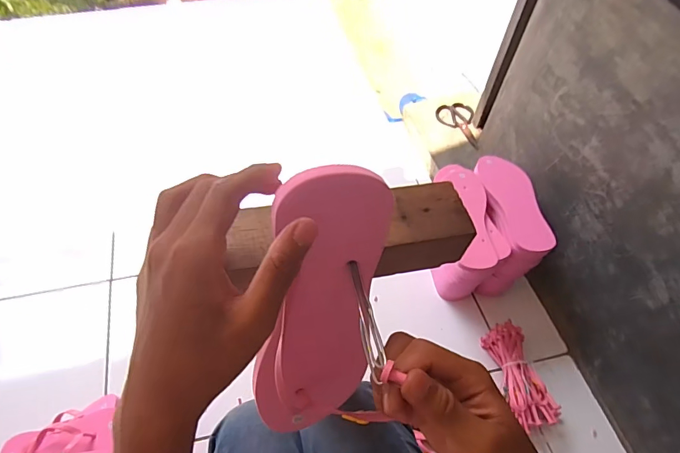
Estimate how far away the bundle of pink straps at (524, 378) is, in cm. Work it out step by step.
Opposite edges: (497, 324), (548, 425)
Actual size ≈ 22.2 cm
Apparent size = sqrt((548 - 497)^2 + (425 - 324)^2) = 113 px
Focal length ≈ 420 px
Distance = focal length * actual size / apparent size = 420 * 22.2 / 113 = 82.5 cm
